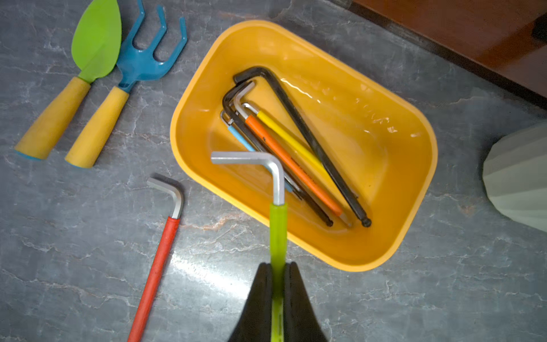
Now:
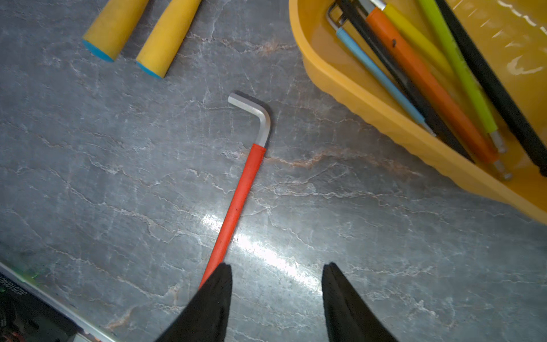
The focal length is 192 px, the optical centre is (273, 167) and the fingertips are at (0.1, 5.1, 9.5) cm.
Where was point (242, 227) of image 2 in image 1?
[164, 285]
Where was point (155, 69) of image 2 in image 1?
[82, 164]
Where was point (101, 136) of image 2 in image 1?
[34, 219]
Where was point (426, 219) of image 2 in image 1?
[304, 261]
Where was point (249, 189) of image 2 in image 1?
[168, 253]
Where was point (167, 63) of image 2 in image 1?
[94, 157]
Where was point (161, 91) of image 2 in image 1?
[91, 177]
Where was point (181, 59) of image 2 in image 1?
[108, 151]
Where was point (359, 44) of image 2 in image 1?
[244, 137]
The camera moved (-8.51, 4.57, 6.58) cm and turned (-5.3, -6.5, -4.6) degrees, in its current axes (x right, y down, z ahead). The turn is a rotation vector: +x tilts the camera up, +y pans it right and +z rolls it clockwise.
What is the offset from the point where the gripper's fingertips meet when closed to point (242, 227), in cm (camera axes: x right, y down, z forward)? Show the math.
Match in image 1: (164, 285)
Lens distortion: small
Without the rotation = (164, 285) rotated by (5.3, 6.5, 4.6) degrees = (188, 249)
Disparity in x = 188 - 242 = -54 px
Pixels from centre = 188 - 273 = -85 px
Depth = (focal length × move right - pixels from centre × move ahead) / disparity = (192 × (-8.51) - (-85) × 6.58) / (-54) = (-1633.92 - (-559.3)) / (-54) = -1074.62 / (-54) = 19.9 cm
Right of the camera ≈ -3.3 cm
Down from the camera ≈ 5.8 cm
From the fingertips = (right, down, depth) - fingertips = (-3.3, 5.8, 19.9) - (0.1, 5.1, 9.5) = (-3.4, 0.7, 10.4) cm
Between the fingers? no
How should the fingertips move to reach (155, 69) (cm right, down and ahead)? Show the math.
Match in image 1: (82, 164)
Lens distortion: small, but non-square pixels can throw off triangulation
Depth by eye ≈ 18.4 cm
Right of the camera ≈ -11.3 cm
Down from the camera ≈ -8.7 cm
From the fingertips = (right, down, depth) - fingertips = (-11.3, -8.7, 18.4) - (0.1, 5.1, 9.5) = (-11.4, -13.8, 8.9) cm
Between the fingers? no
